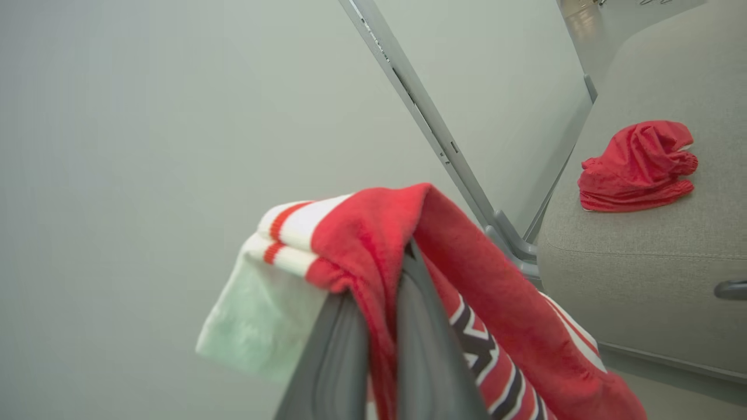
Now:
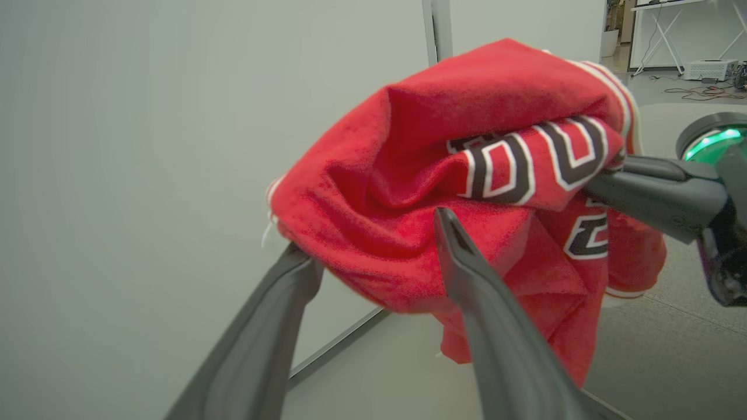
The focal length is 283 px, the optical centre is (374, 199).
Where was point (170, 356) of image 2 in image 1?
out of view
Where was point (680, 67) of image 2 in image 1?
out of view
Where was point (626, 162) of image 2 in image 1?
moved
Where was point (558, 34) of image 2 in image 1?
[513, 16]
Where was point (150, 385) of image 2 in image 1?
out of view
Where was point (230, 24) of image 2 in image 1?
[230, 169]
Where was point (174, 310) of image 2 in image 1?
out of view
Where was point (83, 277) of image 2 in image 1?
out of view
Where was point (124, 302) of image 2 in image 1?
out of view
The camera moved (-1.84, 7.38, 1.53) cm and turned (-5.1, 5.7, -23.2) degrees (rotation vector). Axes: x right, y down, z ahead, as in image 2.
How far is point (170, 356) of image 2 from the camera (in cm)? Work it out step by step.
Match in image 1: out of view, so can't triangulate
Estimated depth ≈ 47.7 cm
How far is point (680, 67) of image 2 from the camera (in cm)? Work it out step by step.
Match in image 1: out of view, so can't triangulate
Estimated depth ≈ 272.8 cm
